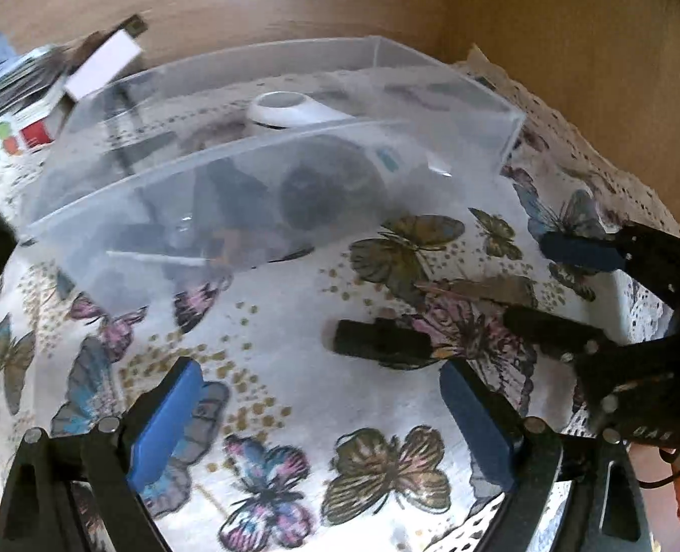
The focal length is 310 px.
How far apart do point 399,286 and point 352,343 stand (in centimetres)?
4.0

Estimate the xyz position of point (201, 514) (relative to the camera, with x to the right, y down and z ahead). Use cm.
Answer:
(-5.2, 9.3, 8.5)

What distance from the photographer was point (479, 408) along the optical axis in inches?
3.09

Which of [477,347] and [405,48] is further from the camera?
[405,48]

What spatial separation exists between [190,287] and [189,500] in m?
0.100

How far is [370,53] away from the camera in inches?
8.92

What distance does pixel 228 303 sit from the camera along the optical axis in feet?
0.456

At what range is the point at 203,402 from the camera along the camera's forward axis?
0.113 meters

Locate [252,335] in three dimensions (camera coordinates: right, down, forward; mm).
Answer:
(-39, 27, 132)

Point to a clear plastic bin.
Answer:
(271, 191)

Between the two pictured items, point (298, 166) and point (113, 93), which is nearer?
point (298, 166)

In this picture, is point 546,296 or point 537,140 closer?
point 546,296

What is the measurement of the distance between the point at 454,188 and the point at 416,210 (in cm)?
3.2

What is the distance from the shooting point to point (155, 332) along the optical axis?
126 millimetres

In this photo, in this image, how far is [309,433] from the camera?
11.1 centimetres

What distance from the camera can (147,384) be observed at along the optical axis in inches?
4.38

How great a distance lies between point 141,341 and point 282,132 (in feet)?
0.369

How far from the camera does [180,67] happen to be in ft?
0.547
